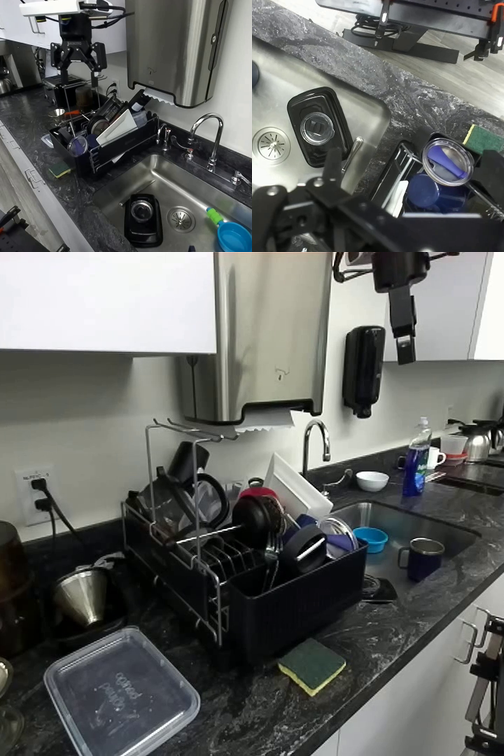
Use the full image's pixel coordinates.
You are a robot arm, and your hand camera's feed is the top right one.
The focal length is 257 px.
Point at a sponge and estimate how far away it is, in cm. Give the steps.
Location: (486, 139)
Endpoints: (465, 133), (500, 150)
Size in the image = √((500 - 465)² + (150 - 133)²) = 39 px
Physical size ≈ 8.9 cm
Depth = focal length · physical size / size in the image = 257 · 8.9 / 39 = 58.6 cm
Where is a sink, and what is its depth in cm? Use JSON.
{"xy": [270, 108], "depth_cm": 74.7}
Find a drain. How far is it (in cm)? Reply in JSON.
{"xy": [271, 145], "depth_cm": 76.4}
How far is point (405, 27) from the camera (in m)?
0.736
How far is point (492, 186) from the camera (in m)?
0.146
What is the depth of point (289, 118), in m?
0.715
